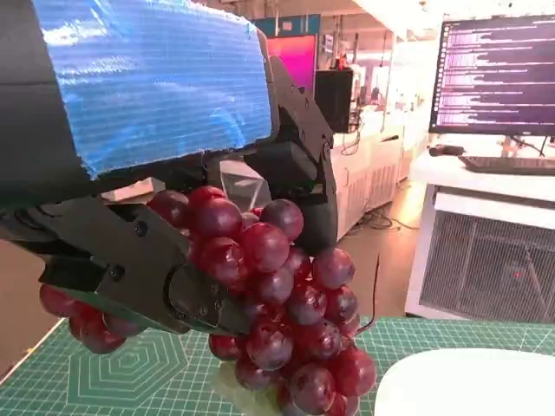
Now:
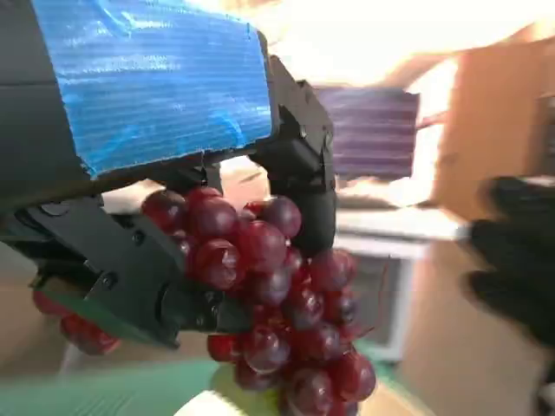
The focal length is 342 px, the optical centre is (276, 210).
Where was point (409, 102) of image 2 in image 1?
out of view
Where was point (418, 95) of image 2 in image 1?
out of view
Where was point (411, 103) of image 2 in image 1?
out of view
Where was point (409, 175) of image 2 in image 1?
out of view
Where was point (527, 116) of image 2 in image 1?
out of view
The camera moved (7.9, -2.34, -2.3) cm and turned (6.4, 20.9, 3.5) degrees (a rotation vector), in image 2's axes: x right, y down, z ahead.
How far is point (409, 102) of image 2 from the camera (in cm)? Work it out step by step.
Same point in image 1: out of view, so can't triangulate
Depth by eye ≈ 117.9 cm
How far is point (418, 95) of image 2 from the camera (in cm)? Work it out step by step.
Same point in image 1: out of view, so can't triangulate
Depth by eye ≈ 116.7 cm
